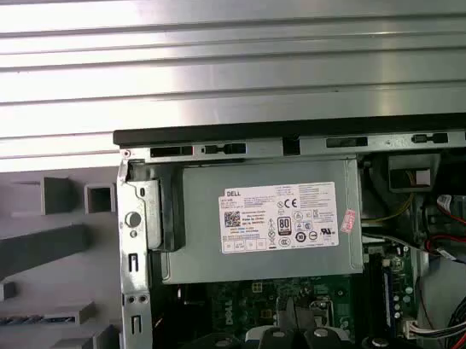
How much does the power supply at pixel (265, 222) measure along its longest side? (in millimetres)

112 mm.

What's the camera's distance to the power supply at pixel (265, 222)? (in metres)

0.223 m.

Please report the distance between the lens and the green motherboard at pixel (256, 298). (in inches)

14.1 in.

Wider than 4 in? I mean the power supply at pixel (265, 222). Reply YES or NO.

NO.

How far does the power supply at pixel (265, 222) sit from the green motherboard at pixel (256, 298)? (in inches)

6.6 in.

